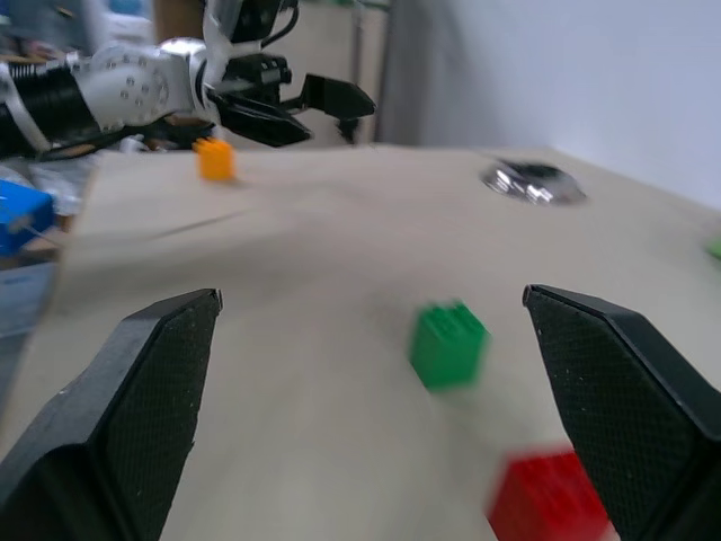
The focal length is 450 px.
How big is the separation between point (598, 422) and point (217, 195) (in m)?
0.488

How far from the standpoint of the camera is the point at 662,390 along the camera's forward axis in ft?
0.202

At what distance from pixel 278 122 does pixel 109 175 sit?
0.318 meters

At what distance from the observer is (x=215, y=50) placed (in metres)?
0.350

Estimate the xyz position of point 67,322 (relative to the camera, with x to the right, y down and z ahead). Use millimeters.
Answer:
(-192, 38, 297)

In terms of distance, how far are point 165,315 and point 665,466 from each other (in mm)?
80

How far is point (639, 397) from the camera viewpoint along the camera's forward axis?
0.066 m

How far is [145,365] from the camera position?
6.7 cm

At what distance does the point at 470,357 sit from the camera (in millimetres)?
261

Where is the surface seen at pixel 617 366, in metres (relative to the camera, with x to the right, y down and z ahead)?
(0.042, 0.016, 0.070)

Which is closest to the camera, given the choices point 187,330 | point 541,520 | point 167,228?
point 187,330

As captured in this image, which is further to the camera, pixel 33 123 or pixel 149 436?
pixel 33 123

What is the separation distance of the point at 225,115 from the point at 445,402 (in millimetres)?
269

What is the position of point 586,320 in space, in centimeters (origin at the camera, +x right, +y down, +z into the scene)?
(4.2, 1.0, 8.0)

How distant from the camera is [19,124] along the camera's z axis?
12.75 inches

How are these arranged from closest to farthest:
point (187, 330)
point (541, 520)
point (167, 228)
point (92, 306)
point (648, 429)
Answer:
point (648, 429) → point (187, 330) → point (541, 520) → point (92, 306) → point (167, 228)

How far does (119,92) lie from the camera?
1.134 ft

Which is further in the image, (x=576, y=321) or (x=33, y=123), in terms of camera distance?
(x=33, y=123)

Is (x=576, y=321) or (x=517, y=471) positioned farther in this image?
(x=517, y=471)

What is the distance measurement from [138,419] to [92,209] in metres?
0.454

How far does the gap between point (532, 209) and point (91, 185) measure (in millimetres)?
531

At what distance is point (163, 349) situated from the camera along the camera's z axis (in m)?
0.073

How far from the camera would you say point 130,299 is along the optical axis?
0.325m
